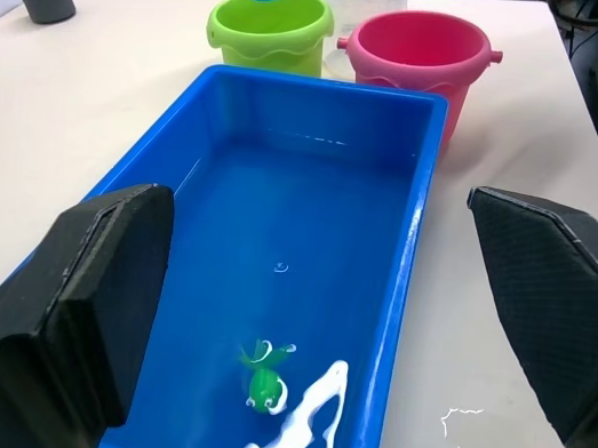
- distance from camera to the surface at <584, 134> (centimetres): 40
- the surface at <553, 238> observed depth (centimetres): 7
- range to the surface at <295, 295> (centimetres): 27
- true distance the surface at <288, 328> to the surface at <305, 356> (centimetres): 2
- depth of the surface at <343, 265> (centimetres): 29
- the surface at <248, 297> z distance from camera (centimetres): 27
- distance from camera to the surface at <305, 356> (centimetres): 24
